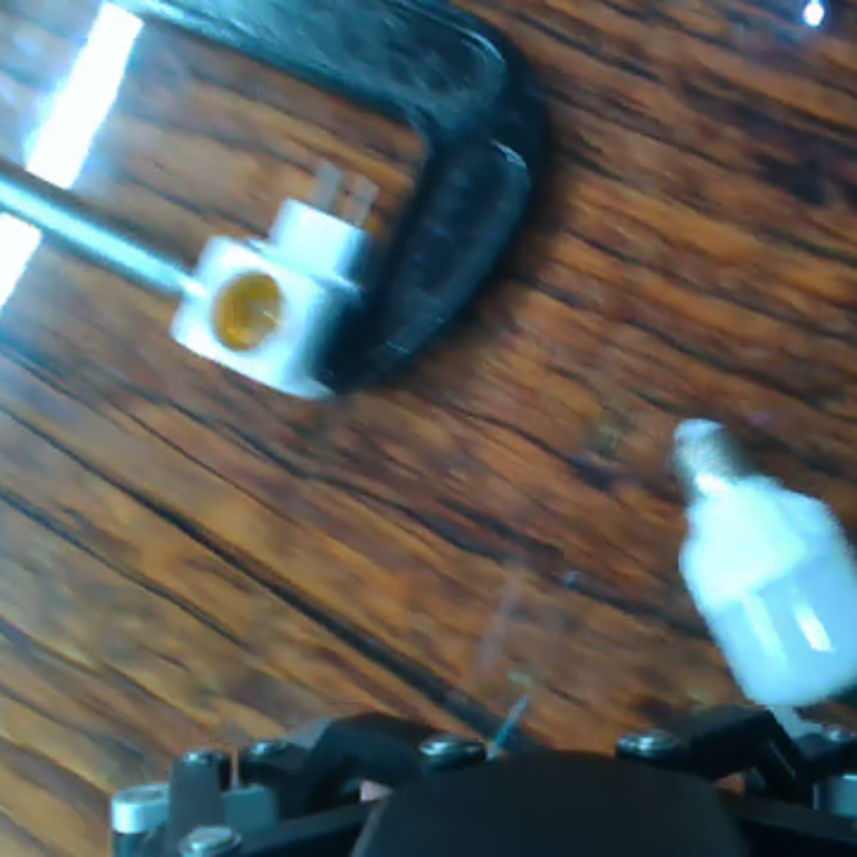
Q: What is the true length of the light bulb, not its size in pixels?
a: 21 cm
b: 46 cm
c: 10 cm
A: c: 10 cm
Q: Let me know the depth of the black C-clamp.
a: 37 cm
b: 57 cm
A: a: 37 cm
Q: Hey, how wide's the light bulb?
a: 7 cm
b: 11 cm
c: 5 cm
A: c: 5 cm
